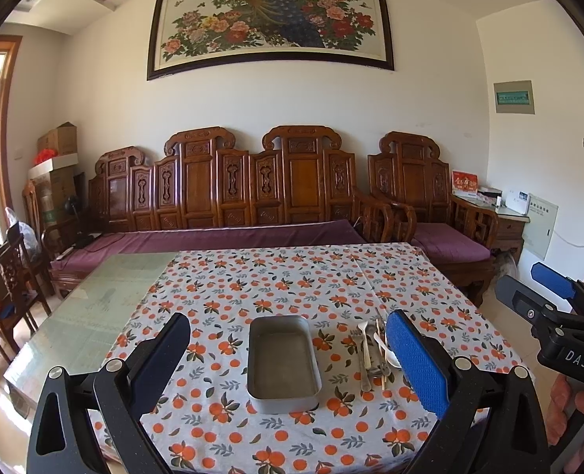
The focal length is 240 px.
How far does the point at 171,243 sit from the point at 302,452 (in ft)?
4.32

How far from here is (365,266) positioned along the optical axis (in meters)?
0.81

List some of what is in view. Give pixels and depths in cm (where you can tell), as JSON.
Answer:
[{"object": "glass-topped table", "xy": [103, 312]}, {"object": "orange-patterned tablecloth", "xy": [289, 285], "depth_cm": 71.9}, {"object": "empty grey metal tray", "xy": [283, 361], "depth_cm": 44.4}]

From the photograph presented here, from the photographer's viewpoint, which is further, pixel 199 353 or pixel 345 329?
pixel 345 329

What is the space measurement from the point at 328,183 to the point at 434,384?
1.56 m

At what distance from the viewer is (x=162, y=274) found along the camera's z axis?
0.77 meters

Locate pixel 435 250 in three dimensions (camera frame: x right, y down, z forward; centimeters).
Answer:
(74.6, 6.7, 110.1)

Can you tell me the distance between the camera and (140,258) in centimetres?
88.2

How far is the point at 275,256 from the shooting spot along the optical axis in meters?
0.89

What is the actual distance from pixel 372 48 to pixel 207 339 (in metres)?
1.97

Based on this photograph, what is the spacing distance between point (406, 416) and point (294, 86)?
1753 millimetres

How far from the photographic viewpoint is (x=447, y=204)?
158.7 centimetres

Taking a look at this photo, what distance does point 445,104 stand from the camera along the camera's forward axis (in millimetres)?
1454

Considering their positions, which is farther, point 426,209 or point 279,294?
point 426,209

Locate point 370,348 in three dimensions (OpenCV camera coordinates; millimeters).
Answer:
(172, 241, 468)

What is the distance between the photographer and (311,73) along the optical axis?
139.0 centimetres

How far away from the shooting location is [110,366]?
0.193 ft

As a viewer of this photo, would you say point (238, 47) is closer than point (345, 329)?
No
